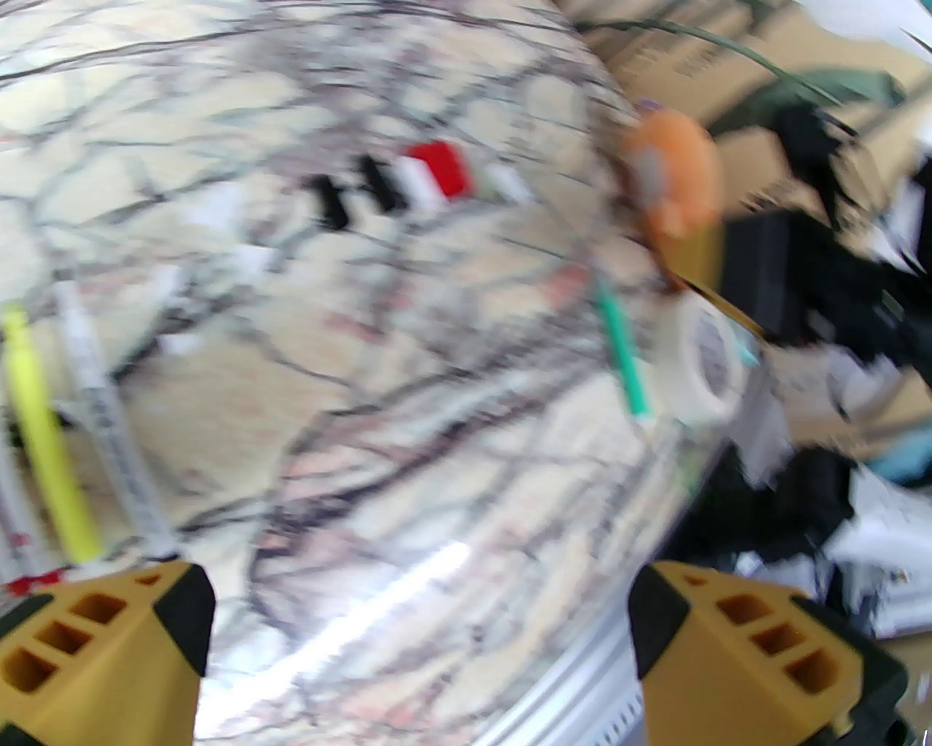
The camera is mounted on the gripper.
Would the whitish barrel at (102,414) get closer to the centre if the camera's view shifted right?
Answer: no
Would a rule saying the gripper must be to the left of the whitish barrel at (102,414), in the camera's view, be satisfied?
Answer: no
